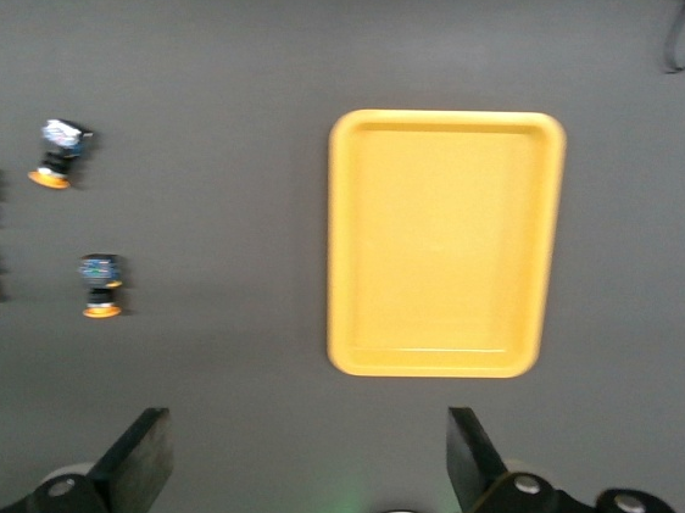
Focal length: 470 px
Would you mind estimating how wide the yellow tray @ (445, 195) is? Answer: 0.271m
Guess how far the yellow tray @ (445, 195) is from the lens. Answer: 0.580m
